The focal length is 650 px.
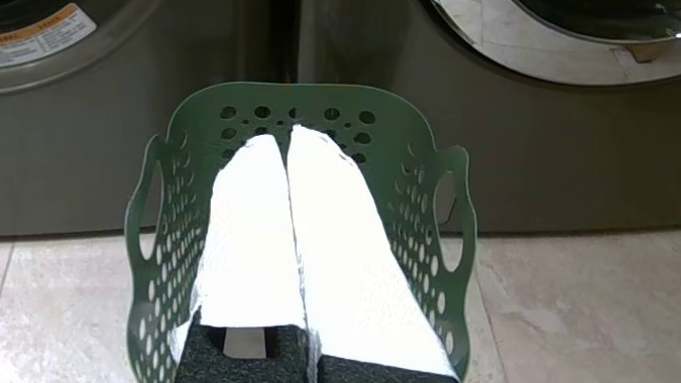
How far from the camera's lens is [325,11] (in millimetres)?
704

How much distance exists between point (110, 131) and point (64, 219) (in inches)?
7.28

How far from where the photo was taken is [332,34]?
0.72 meters

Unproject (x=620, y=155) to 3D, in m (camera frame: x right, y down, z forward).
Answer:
(0.347, -0.047, 0.899)

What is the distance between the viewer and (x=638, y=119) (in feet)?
2.79

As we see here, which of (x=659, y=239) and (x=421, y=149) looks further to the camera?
(x=659, y=239)

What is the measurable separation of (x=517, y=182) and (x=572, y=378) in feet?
0.83

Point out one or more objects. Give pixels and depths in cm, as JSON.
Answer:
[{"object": "basket", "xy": [430, 218], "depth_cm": 66.7}]

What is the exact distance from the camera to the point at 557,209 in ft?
3.19

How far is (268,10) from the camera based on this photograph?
0.73 meters

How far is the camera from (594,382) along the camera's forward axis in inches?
34.23

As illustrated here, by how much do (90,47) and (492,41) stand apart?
0.43 metres

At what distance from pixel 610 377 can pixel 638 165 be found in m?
0.27

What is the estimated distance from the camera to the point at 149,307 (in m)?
0.57

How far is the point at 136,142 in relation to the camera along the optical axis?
804 mm

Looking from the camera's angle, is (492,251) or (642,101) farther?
(492,251)

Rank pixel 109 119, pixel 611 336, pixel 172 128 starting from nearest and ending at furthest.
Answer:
pixel 172 128 → pixel 109 119 → pixel 611 336

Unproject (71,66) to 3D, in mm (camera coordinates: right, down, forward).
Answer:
(-300, -141, 692)
